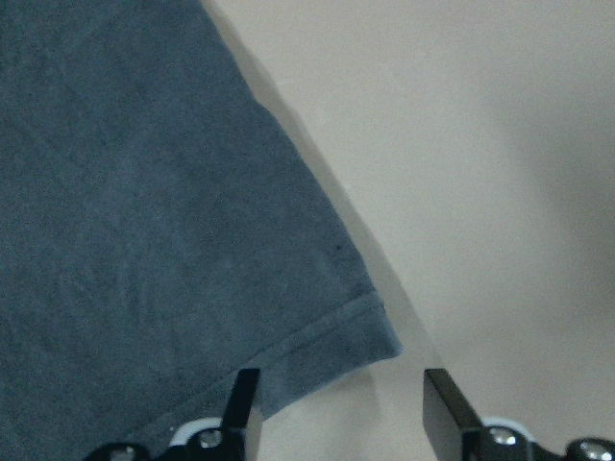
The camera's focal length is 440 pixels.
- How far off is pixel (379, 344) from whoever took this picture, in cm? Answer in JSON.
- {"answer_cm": 17.5}
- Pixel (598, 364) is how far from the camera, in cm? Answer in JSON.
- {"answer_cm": 17.0}
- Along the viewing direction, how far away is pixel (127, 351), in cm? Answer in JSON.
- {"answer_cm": 18.5}
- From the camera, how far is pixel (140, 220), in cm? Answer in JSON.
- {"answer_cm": 19.1}
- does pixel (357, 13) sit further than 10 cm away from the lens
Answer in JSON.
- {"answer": true}
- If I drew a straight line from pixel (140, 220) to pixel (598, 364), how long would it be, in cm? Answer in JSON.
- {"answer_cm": 19.3}
